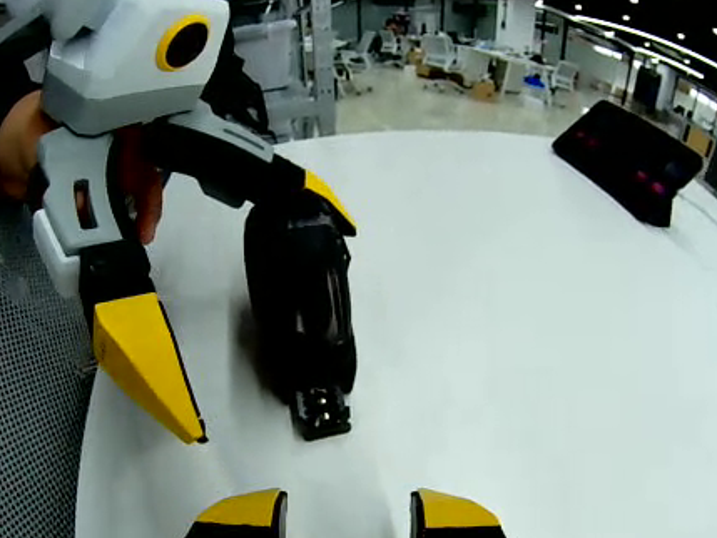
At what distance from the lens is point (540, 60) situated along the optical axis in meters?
3.495

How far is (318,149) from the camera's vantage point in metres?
0.475

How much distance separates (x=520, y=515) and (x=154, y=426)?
0.201m

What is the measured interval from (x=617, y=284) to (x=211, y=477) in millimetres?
334

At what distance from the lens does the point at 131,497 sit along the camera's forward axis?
12.7cm

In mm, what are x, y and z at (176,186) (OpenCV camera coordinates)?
(-224, -109, 393)

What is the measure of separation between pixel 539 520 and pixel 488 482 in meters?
0.035

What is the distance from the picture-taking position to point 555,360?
196 mm

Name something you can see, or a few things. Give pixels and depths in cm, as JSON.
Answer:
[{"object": "tape measure", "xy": [303, 301], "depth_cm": 16.1}]

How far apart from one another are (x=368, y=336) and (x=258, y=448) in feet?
0.305

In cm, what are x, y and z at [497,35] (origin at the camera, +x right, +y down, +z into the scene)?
(186.2, -322.7, 378.5)

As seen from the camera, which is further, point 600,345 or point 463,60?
point 463,60

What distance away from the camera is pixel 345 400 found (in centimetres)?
17.9

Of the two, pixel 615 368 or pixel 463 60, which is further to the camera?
pixel 463 60

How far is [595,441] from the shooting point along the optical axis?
0.152m

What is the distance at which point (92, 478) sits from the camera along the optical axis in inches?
5.14

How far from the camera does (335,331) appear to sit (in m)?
0.163
